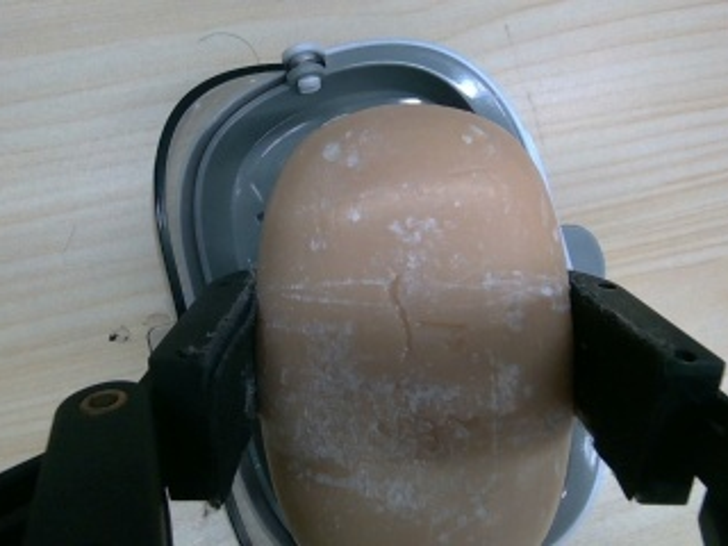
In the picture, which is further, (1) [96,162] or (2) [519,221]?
(1) [96,162]

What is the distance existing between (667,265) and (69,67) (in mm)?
212

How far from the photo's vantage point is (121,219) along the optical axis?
152 millimetres

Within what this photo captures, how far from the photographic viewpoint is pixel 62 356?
0.15m

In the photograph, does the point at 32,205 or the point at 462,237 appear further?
the point at 32,205

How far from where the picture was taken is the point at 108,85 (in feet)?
0.51

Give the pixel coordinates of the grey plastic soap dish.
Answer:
(226,171)

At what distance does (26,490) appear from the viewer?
6.4cm

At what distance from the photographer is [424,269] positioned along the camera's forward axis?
8.0cm

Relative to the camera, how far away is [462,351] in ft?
0.26

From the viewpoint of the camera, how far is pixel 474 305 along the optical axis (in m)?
0.08

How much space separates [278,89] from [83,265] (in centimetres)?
8.3

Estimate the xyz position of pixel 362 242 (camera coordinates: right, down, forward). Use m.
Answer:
(0.000, -0.005, 0.081)

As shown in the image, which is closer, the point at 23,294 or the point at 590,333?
the point at 590,333

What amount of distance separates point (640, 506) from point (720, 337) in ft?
0.22

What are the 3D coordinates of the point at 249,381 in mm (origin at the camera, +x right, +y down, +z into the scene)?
(-20, 18, 84)

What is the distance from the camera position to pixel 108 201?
151mm

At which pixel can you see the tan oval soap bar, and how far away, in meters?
(412, 331), 0.079 meters
